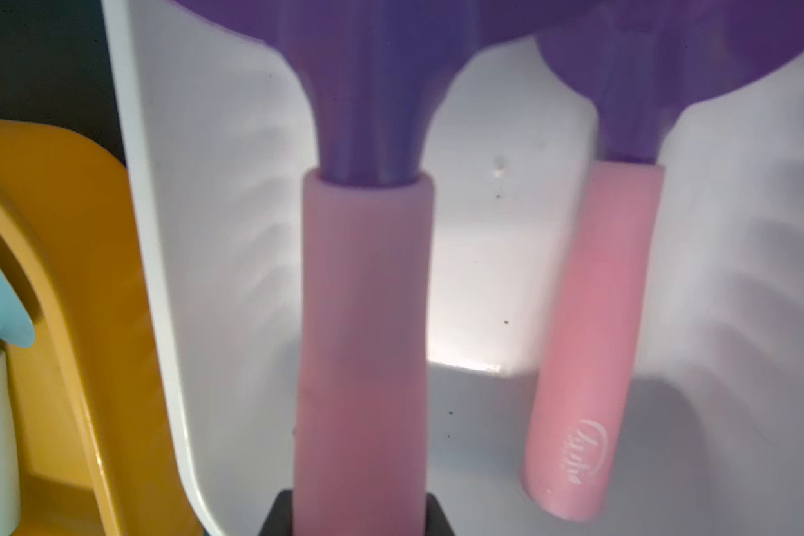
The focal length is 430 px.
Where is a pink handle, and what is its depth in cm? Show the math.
Pixel: (594, 329)
Opposite edges: (556, 514), (630, 163)
Span in pixels = √((630 − 556)² + (514 − 163)²) = 359 px
Real span ≈ 10.1 cm
Depth = focal length × real span ÷ span in pixels = 430 × 10.1 ÷ 359 = 12.1 cm
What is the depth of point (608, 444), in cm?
12.9
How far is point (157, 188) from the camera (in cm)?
9.2
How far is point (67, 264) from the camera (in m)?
0.116
